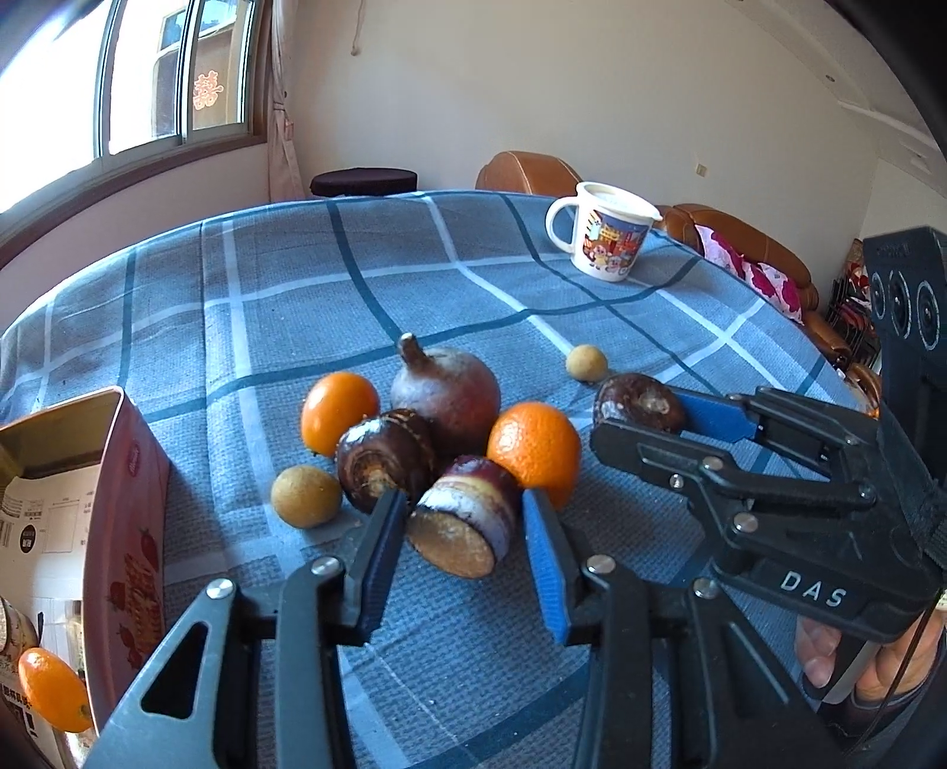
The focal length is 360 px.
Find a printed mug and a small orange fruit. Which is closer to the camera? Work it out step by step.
Printed mug: pixel (613, 220), depth ≈ 31.7 cm
Small orange fruit: pixel (534, 439), depth ≈ 13.1 cm
Depths: 13.1 < 31.7
Closer: small orange fruit
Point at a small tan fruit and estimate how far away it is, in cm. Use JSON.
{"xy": [303, 495], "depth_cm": 12.5}
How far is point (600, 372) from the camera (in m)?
0.221
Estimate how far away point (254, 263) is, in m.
0.253
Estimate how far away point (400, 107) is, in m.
1.652
